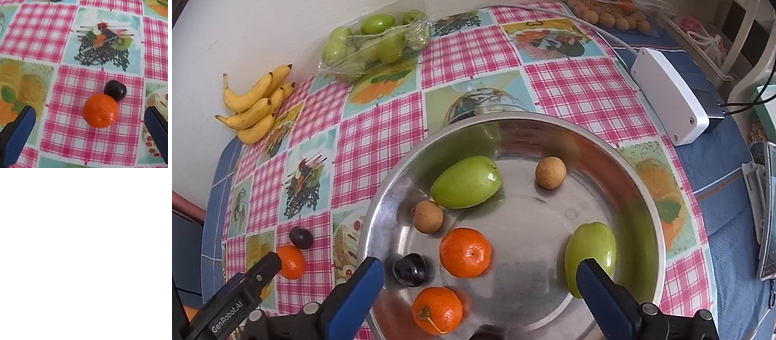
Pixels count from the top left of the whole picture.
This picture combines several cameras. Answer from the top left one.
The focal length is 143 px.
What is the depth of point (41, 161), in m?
0.15
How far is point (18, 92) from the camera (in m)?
0.19
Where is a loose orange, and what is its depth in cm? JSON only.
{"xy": [100, 111], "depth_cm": 14.5}
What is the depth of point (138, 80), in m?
0.19
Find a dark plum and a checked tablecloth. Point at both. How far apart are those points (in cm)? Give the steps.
Dark plum: at (115, 90), depth ≈ 16.4 cm
Checked tablecloth: at (41, 29), depth ≈ 23.1 cm
Offset across the image ≈ 14.7 cm
Depth offset = 23.1 - 16.4 = 6.7 cm
Total distance = √(offset across the image² + depth offset²) = √(14.7² + 6.7²) = 16.2 cm
